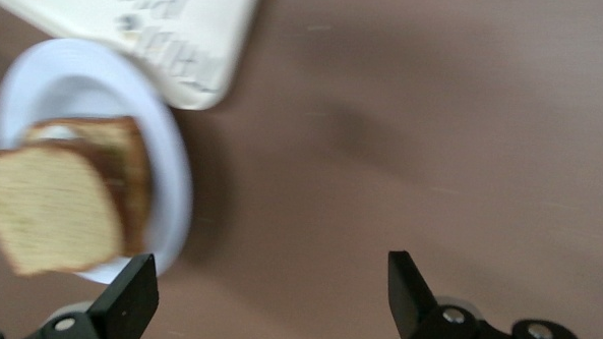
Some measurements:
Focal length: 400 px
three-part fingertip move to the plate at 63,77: Left: 19.2 centimeters, up: 7.1 centimeters and forward: 18.7 centimeters.
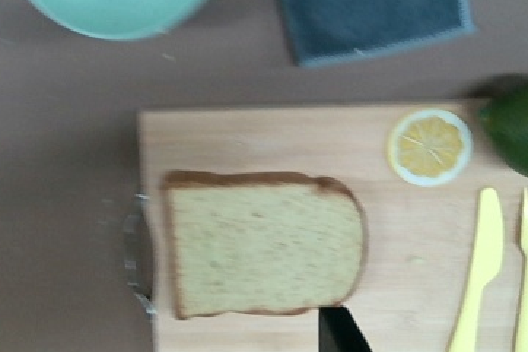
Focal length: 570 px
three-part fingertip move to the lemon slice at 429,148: Right: 18.2 centimeters, up: 0.6 centimeters and forward: 23.5 centimeters.
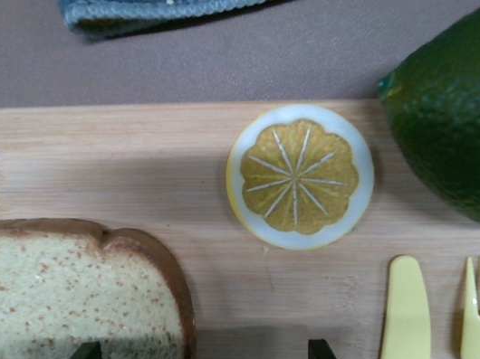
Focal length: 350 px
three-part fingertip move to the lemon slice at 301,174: Right: 3.9 centimeters, up: 8.0 centimeters and back: 1.6 centimeters.
